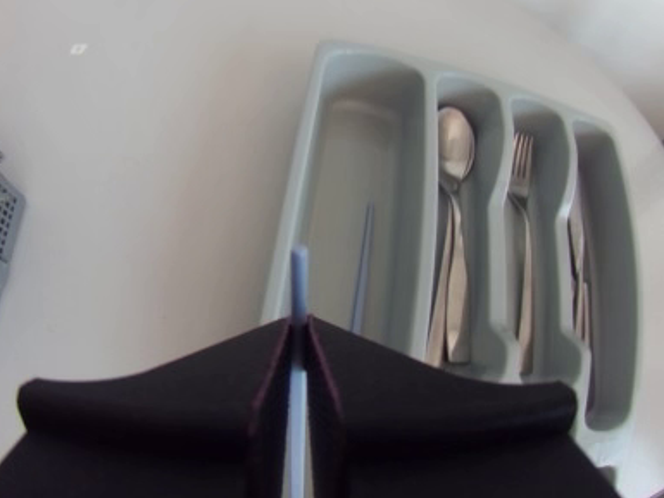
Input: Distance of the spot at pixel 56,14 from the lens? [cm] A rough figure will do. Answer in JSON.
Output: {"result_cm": 33}
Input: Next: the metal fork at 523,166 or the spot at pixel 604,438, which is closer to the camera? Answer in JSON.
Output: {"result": "spot at pixel 604,438"}
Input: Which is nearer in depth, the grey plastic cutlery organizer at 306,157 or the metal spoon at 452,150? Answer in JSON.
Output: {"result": "grey plastic cutlery organizer"}
